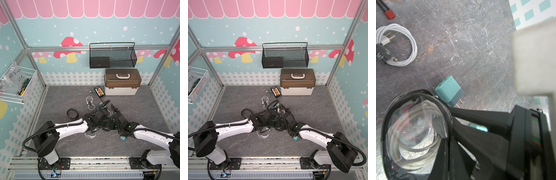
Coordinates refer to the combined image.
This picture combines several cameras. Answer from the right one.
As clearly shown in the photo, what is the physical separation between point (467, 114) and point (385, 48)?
5.94 inches

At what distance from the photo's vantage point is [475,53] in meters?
0.29

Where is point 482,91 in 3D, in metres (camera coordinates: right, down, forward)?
(0.042, 0.003, 0.293)

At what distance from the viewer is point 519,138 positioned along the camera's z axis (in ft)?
0.29

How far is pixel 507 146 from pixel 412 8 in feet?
0.83

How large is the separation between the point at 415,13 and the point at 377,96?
165mm

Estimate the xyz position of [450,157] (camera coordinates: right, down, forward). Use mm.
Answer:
(-11, 44, 71)

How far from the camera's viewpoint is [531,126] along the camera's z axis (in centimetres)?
10.3

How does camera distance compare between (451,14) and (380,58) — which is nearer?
(380,58)

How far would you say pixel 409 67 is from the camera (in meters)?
0.17

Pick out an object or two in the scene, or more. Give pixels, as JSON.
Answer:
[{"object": "clear pouch", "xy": [411, 132]}]

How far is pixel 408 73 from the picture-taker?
0.17 m

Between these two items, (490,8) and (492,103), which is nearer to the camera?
(492,103)

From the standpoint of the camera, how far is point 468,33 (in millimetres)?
278

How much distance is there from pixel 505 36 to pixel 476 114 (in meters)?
0.39

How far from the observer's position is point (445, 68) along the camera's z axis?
8.64 inches

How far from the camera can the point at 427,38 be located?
0.20m

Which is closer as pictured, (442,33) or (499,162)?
(499,162)
